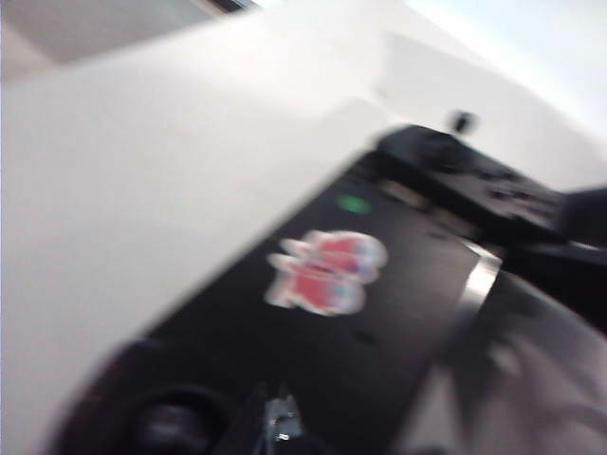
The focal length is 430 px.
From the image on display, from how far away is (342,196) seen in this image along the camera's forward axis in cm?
18.8

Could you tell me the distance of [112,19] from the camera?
145.0 centimetres

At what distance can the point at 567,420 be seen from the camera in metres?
0.19

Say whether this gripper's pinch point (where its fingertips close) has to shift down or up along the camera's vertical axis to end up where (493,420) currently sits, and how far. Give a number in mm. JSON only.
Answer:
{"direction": "down", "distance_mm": 41}

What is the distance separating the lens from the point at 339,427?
0.12 m

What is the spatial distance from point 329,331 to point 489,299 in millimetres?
113

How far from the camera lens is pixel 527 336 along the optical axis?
21.2cm

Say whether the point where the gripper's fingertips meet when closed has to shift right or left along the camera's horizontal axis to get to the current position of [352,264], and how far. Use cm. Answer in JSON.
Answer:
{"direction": "right", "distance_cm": 2.5}

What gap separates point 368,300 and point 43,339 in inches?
4.32

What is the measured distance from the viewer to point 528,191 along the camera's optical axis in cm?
20.6

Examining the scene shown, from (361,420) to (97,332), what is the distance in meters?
0.09

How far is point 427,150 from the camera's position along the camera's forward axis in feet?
0.68

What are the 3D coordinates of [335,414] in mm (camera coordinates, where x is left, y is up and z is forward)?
(-7, -55, 127)

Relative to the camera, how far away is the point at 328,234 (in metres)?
0.17

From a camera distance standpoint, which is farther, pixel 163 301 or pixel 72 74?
pixel 72 74

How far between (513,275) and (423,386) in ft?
0.28

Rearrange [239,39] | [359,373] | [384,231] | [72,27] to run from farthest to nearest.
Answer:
[72,27], [239,39], [384,231], [359,373]

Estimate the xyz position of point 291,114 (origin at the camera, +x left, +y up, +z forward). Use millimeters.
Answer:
(12, 69, 258)

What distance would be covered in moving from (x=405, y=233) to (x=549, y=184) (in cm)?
17.9

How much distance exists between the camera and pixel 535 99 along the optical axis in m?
0.39

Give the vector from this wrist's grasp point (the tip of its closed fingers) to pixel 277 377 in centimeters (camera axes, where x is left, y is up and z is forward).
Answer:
(0.1, -0.6, 3.3)

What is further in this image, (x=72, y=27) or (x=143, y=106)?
(x=72, y=27)

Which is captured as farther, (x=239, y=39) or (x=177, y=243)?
(x=239, y=39)

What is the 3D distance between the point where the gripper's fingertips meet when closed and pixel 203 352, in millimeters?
34

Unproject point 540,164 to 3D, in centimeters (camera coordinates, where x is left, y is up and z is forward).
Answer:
(-16.8, 4.7, 31.8)

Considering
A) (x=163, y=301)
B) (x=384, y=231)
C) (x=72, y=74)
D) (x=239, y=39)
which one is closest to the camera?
(x=163, y=301)

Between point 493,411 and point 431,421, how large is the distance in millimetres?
32
